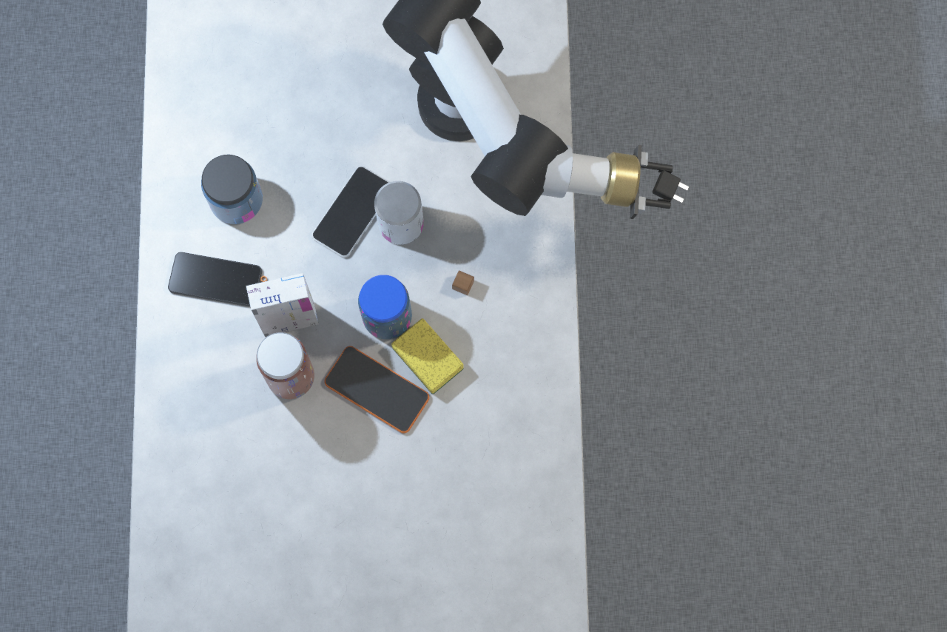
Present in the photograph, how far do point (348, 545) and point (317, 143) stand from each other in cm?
66.8

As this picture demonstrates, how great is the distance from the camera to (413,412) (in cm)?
278.2

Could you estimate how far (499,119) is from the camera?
2583mm

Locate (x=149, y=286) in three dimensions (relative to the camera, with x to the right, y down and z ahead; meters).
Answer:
(-0.525, -0.049, 2.849)

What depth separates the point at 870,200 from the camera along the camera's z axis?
11.794 feet

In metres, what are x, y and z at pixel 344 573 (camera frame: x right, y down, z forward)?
(-0.200, 0.399, 2.727)

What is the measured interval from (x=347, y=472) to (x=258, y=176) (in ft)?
1.696

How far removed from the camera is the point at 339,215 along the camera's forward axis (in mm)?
2868

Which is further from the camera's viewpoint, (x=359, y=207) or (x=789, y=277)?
(x=789, y=277)

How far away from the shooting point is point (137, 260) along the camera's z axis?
3.579 meters

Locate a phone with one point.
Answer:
(350, 213)

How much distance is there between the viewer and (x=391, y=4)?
9.750 feet

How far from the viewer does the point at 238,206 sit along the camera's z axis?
9.164 ft

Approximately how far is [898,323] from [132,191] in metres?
1.581

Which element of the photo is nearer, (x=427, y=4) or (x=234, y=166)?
(x=427, y=4)

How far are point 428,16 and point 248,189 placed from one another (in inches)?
16.70

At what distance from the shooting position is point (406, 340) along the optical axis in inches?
109.95
